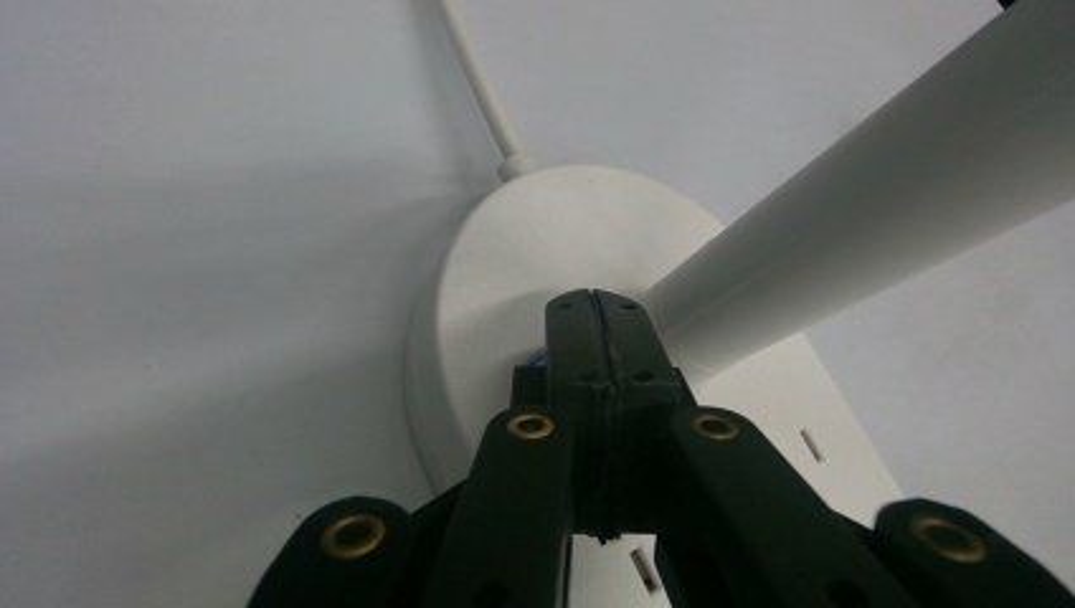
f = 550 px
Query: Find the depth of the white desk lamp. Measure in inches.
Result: Approx. 2.4 inches.
